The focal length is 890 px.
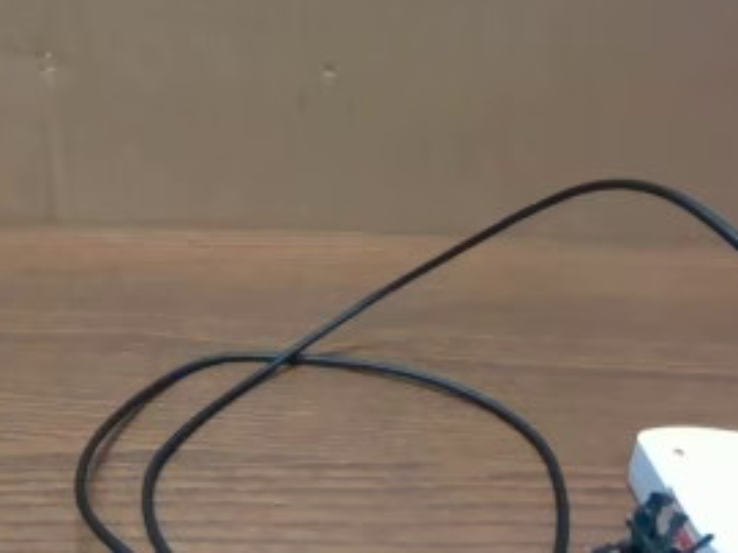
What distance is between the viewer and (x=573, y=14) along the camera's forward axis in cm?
59.0

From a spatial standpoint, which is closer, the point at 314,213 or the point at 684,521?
the point at 684,521

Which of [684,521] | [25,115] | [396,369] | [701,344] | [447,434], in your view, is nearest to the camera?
[684,521]

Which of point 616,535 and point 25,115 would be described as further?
point 25,115

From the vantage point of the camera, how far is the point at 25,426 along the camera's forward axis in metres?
0.41

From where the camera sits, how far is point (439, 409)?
0.46 meters

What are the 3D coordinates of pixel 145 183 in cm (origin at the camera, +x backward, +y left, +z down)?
(-61.7, 16.0, -6.7)

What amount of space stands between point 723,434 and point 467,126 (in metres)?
0.28

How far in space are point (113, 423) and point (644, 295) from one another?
13.33 inches

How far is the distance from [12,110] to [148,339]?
0.22 meters

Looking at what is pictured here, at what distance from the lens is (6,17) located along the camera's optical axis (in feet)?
1.83

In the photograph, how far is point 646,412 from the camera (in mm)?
471

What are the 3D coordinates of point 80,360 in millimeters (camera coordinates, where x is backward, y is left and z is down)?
(-462, 156, 46)

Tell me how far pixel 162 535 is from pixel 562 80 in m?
0.40

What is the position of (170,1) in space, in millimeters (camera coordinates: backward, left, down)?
(-566, 130, -182)

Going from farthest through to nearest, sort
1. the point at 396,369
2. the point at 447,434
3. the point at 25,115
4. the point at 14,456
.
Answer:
the point at 25,115 > the point at 396,369 > the point at 447,434 > the point at 14,456

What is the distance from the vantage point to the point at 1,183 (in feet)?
1.99

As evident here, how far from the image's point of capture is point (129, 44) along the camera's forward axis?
0.57 m

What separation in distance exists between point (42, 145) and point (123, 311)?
0.17 m

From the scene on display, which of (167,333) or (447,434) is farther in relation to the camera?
(167,333)

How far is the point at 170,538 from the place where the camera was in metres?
0.35

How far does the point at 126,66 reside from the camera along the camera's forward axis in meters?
0.58

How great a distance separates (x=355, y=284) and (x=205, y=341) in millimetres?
116
